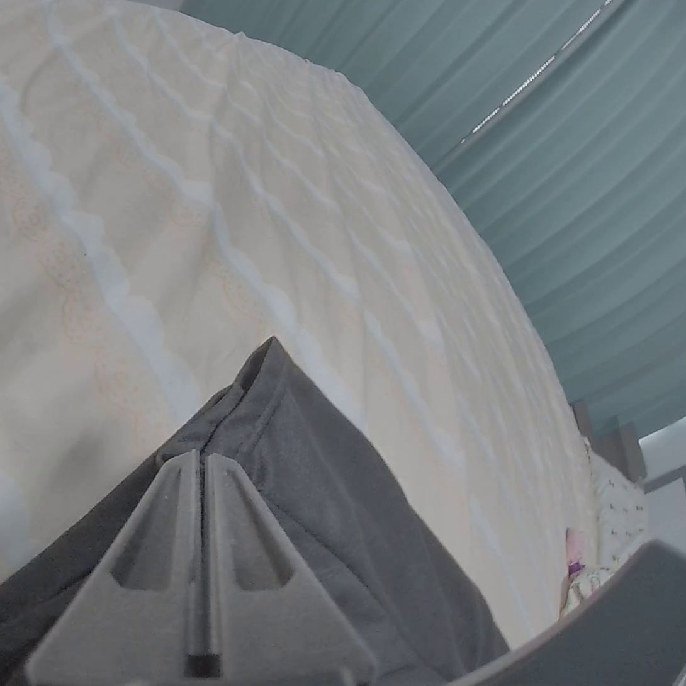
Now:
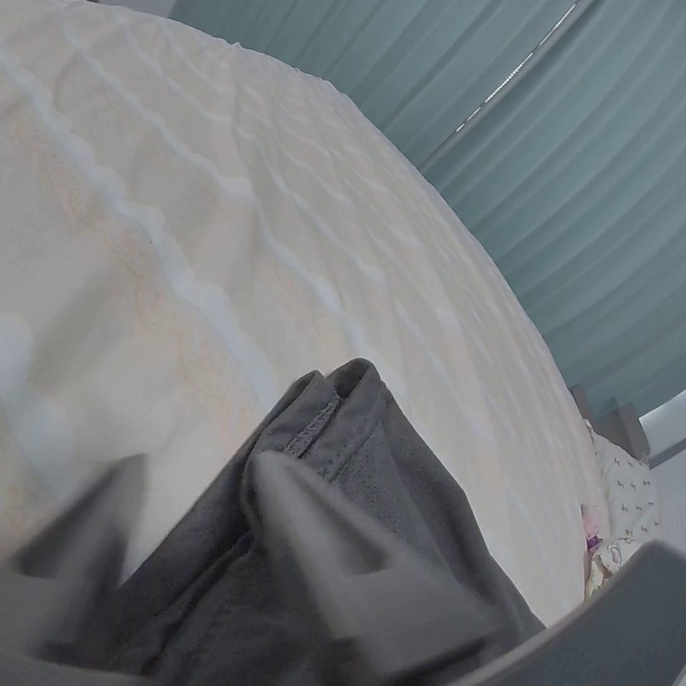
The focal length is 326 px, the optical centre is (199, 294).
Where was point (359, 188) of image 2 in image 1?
[351, 189]
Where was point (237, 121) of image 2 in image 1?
[220, 118]
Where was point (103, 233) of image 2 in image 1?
[42, 244]
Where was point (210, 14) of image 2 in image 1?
[227, 0]
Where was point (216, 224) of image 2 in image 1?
[166, 233]
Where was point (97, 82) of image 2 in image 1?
[71, 81]
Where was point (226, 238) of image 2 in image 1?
[174, 248]
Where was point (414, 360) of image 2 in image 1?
[378, 379]
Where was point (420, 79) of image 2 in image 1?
[437, 76]
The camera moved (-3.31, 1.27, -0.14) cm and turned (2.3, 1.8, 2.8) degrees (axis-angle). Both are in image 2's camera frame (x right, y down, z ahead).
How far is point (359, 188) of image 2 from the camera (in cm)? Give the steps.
In image 1: (351, 189)
Lens distortion: too large to triangulate
Estimated depth ≈ 35.1 cm
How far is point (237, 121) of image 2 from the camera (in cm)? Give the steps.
In image 1: (220, 118)
Lens distortion: too large to triangulate
Estimated depth ≈ 28.5 cm
